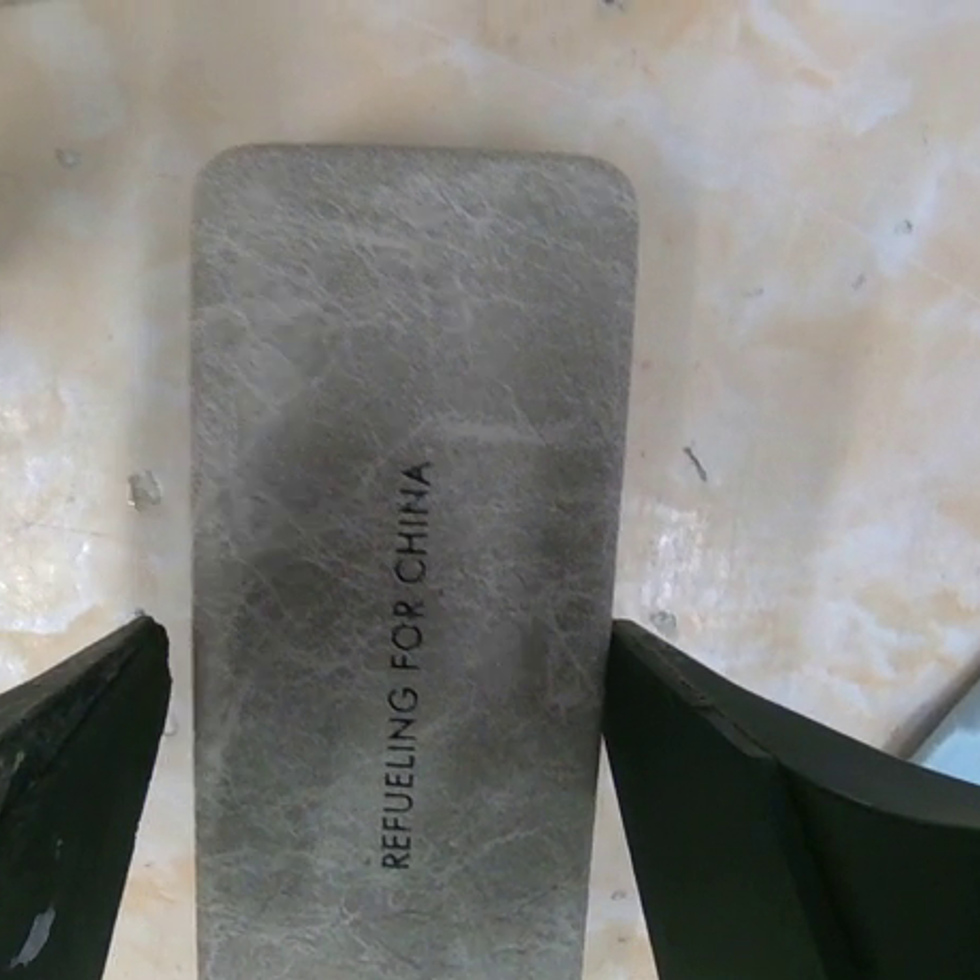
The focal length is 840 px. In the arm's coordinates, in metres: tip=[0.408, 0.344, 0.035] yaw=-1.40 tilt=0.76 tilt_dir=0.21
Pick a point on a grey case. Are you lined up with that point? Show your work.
Grey case: at (416, 311)
Where the gripper would land if it went straight down: (387, 634)
Gap right in the image ≈ 0.005 m
Gap up in the image ≈ 0.054 m
Image right, in the arm's axes = (cos(yaw), sin(yaw)) = (cos(-1.40), sin(-1.40)) = (0.170, -0.985)
Image up, in the arm's axes = (-sin(yaw), cos(yaw)) = (0.985, 0.170)
Move = gap right · image right + gap up · image up = 0.005 · (0.170, -0.985) + 0.054 · (0.985, 0.170) = (0.054, 0.004) m
New position = tip + move = (0.408, 0.344) + (0.054, 0.004) = (0.462, 0.348) m
Distance to move = √(0.054² + 0.004²) = 0.054 m
Lined up (within 0.02 m)? 0.054 ≥ 0.02, so no
